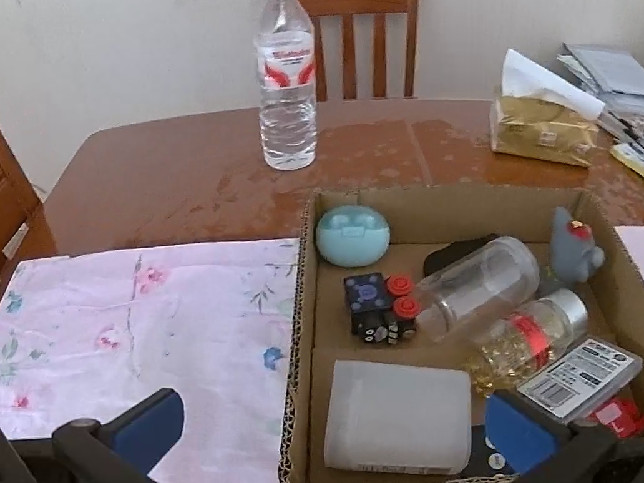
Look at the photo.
Question: need width of the frosted white container
1. 0.049 m
2. 0.082 m
Answer: 2

Question: The frosted white container near column 397, row 417 from the pink floral cloth near column 122, row 314, distance?
1. 0.165 m
2. 0.105 m
3. 0.406 m
4. 0.259 m
Answer: 4

